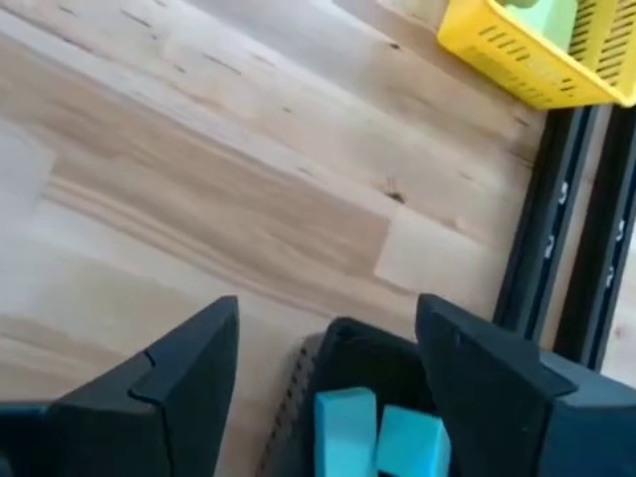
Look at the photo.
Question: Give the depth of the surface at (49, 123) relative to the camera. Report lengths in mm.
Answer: 187 mm

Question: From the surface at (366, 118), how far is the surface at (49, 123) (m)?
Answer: 0.164 m

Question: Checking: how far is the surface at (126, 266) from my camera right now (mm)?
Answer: 198 mm

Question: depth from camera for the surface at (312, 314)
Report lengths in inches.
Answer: 9.1 in

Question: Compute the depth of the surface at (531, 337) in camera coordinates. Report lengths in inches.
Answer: 10.5 in

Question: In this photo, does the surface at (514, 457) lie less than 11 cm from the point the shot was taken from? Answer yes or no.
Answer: yes

